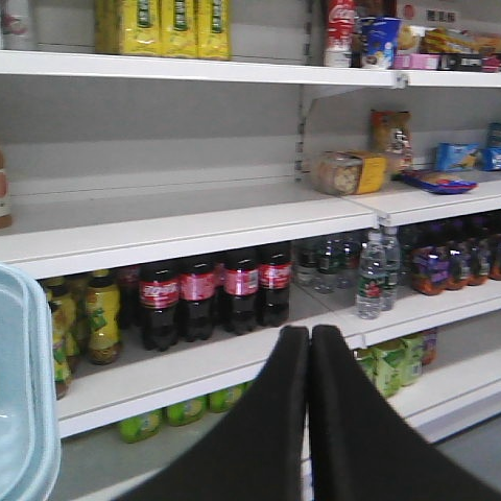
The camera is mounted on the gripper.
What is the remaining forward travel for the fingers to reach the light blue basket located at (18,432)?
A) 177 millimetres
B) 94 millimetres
A) 177 millimetres
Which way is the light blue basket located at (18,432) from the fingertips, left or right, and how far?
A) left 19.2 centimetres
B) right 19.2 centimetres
A) left 19.2 centimetres
